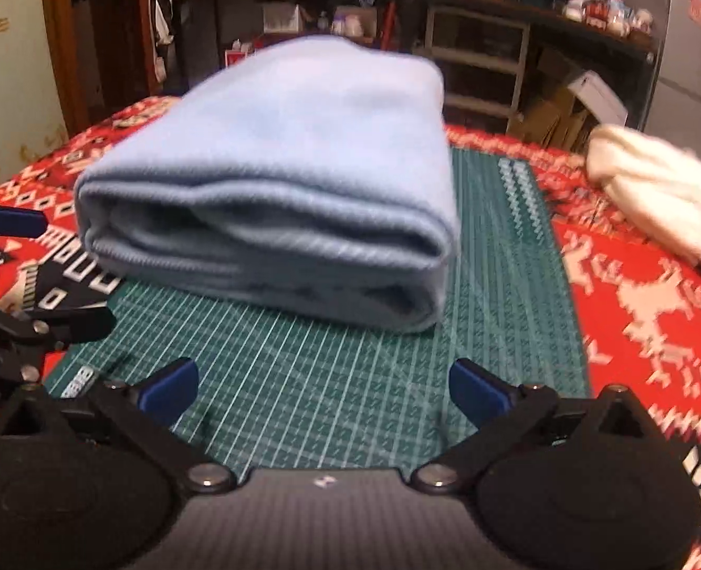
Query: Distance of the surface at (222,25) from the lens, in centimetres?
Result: 175.8 centimetres.
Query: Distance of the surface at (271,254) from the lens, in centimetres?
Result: 20.1 centimetres.
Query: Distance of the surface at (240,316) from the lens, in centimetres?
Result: 22.1 centimetres.
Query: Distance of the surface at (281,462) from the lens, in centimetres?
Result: 15.9 centimetres.
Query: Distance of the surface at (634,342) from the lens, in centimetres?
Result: 21.8 centimetres.
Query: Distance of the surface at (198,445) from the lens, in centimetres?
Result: 16.0 centimetres.
